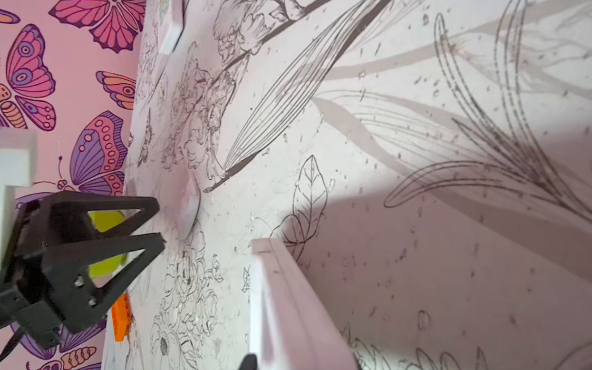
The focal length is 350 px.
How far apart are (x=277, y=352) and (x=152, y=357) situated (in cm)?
37.1

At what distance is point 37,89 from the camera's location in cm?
62.0

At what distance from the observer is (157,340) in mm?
380

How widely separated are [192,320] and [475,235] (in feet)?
0.843

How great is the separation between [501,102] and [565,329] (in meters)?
0.063

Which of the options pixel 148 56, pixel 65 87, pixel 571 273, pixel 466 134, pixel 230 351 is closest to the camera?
pixel 571 273

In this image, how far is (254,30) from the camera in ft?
0.875

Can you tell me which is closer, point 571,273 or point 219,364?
point 571,273

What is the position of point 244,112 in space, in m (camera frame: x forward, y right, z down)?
(0.265, -0.039, -0.052)

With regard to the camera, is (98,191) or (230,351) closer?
(230,351)

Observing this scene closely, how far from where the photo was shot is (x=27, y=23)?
0.613 meters

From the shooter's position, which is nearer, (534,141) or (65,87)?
(534,141)

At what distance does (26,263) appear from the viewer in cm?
25.3

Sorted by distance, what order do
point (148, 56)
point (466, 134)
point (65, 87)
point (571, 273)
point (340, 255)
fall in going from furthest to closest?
point (65, 87) → point (148, 56) → point (340, 255) → point (466, 134) → point (571, 273)

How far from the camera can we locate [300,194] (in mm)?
197

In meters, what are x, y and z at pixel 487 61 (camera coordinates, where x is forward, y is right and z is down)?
(0.117, 0.064, -0.039)

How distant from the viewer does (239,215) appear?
255 millimetres

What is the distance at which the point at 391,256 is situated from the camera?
5.58 inches

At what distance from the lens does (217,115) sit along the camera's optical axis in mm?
308

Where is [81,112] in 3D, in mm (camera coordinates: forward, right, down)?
(660, -398, -128)

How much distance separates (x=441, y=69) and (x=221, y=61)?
22.7 centimetres

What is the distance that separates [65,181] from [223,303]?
535 millimetres

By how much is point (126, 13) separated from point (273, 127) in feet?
2.121
